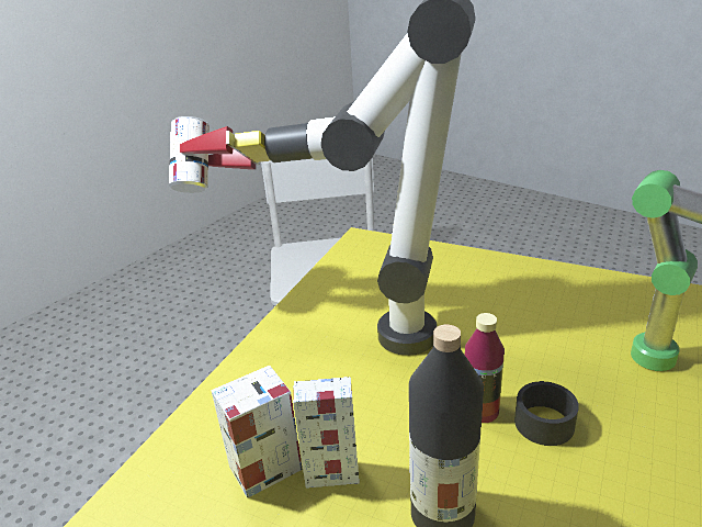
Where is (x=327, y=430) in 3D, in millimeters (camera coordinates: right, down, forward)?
(-32, 229, 830)

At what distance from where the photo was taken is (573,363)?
3.547 feet

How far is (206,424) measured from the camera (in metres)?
1.010

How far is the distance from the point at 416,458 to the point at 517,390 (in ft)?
1.142

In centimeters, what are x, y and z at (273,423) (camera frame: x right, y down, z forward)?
(-10.7, 22.2, 84.3)

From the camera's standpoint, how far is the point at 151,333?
9.120ft

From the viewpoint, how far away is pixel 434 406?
2.249ft

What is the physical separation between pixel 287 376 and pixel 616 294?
0.695 metres

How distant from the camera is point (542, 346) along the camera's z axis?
112.8cm

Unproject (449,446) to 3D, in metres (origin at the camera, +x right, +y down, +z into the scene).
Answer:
(0.115, 0.213, 0.710)

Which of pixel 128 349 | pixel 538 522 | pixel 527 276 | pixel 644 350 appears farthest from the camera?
pixel 128 349

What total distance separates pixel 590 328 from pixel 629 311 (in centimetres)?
10.5

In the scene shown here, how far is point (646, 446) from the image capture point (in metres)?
0.915

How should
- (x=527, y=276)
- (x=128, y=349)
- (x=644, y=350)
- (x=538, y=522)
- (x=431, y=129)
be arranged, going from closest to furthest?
(x=538, y=522) → (x=431, y=129) → (x=644, y=350) → (x=527, y=276) → (x=128, y=349)

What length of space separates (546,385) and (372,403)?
0.286 m

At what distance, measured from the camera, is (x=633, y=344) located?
107.3 centimetres

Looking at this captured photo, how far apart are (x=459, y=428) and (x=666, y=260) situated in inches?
19.75

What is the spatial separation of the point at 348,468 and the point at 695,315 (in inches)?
30.10

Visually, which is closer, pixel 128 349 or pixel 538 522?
pixel 538 522

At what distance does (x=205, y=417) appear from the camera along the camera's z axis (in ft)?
3.356

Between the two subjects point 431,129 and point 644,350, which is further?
point 644,350

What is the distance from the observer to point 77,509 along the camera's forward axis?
1975mm
